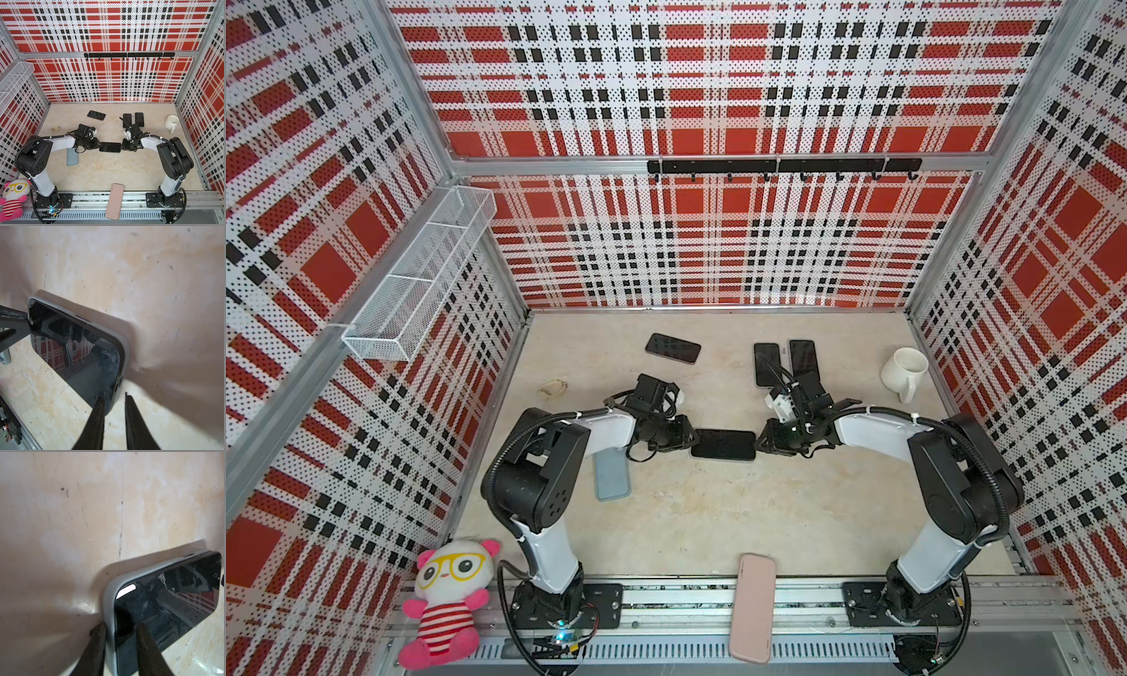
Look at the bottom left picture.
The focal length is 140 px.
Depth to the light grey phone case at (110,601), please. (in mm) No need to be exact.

Approximately 88mm.

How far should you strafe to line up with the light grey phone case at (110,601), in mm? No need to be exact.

6mm to the left, more or less.

